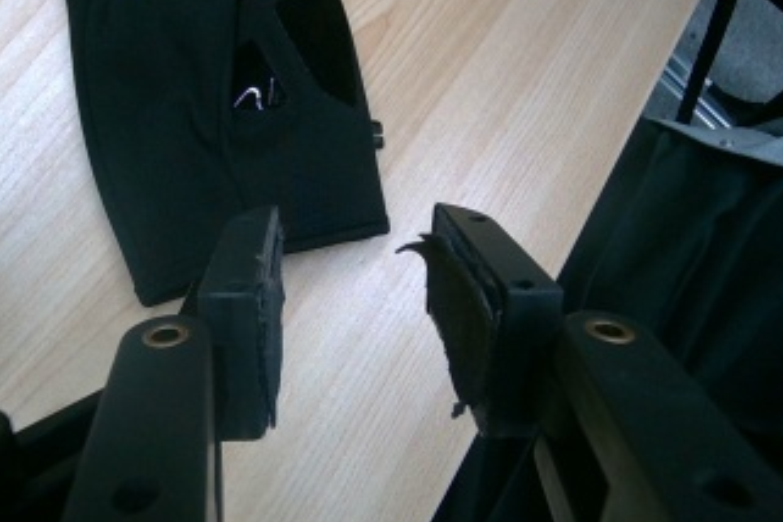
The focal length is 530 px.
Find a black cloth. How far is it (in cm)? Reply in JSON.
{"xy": [206, 154], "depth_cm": 18.0}
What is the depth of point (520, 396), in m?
0.084
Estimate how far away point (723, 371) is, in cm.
22.8
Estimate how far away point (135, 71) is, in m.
0.179
